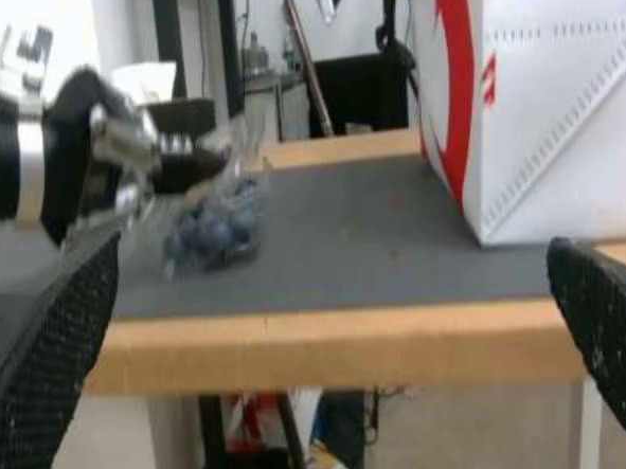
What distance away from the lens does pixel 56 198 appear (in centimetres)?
30.3

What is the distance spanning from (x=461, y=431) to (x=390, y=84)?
1.360 metres

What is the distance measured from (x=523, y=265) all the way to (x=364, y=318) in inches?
3.95

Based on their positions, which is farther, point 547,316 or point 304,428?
point 304,428

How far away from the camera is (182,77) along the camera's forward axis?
3.477 ft

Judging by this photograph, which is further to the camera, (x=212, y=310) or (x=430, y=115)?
(x=430, y=115)

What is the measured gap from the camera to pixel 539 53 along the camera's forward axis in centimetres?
30.2

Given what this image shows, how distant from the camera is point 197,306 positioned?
30.3cm

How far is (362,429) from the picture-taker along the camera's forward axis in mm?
1441

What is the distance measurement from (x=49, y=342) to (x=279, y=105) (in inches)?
78.22

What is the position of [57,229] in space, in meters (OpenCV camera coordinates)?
(-0.161, -0.002, 0.315)

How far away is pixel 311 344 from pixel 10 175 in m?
0.182

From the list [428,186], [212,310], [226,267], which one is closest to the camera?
[212,310]

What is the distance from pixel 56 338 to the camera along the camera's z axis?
0.088 meters

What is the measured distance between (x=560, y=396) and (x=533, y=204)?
1.546 meters

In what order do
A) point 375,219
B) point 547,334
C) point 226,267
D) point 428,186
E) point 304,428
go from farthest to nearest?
1. point 304,428
2. point 428,186
3. point 375,219
4. point 226,267
5. point 547,334

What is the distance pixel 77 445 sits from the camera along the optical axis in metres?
1.140

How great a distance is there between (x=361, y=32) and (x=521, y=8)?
2.635 meters

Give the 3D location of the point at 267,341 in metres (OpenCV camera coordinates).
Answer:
(-0.023, 0.041, 0.260)

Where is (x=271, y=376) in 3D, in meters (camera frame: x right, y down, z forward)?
(-0.021, 0.055, 0.263)

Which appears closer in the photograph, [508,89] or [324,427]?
[508,89]

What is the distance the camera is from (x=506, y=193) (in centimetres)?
31.8

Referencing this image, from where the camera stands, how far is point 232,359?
26.4 cm
